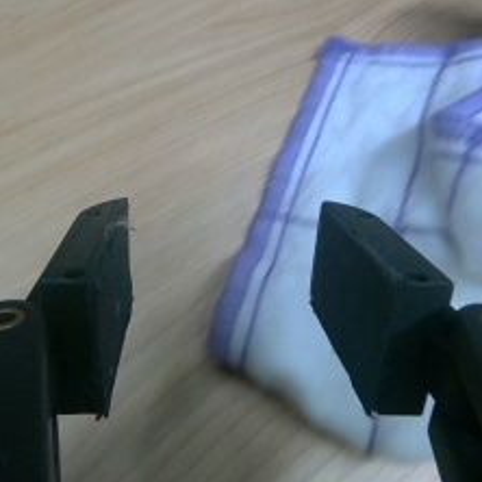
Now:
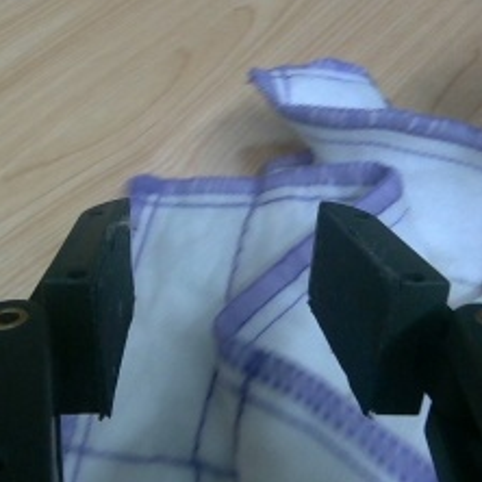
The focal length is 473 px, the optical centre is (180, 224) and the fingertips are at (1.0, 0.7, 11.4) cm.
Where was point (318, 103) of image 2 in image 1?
out of view
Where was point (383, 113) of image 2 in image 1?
out of view
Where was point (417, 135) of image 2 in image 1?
out of view
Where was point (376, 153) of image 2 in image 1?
out of view
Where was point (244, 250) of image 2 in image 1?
[437, 93]
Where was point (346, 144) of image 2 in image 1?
out of view
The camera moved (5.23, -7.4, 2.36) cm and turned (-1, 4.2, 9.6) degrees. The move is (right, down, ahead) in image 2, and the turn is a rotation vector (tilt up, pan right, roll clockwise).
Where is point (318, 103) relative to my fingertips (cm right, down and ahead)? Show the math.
Same point in image 1: out of view, so can't triangulate
Depth ≈ 15.7 cm
Right of the camera = (x − centre x) × depth ÷ focal length = (318 − 180) × 15.7 ÷ 473 = 4.6 cm
Down from the camera = (y − centre y) × depth ÷ focal length = (103 − 224) × 15.7 ÷ 473 = -4.0 cm
Offset = (right, down, depth) − fingertips = (4.6, -4.0, 15.7) − (1.0, 0.7, 11.4) = (3.6, -4.7, 4.3) cm
Between the fingers? no
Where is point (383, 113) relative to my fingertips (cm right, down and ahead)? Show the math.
Same point in image 1: out of view, so can't triangulate
Depth ≈ 14.1 cm
Right of the camera = (x − centre x) × depth ÷ focal length = (383 − 180) × 14.1 ÷ 473 = 6.1 cm
Down from the camera = (y − centre y) × depth ÷ focal length = (113 − 224) × 14.1 ÷ 473 = -3.3 cm
Offset = (right, down, depth) − fingertips = (6.1, -3.3, 14.1) − (1.0, 0.7, 11.4) = (5.1, -4.0, 2.7) cm
Between the fingers? no
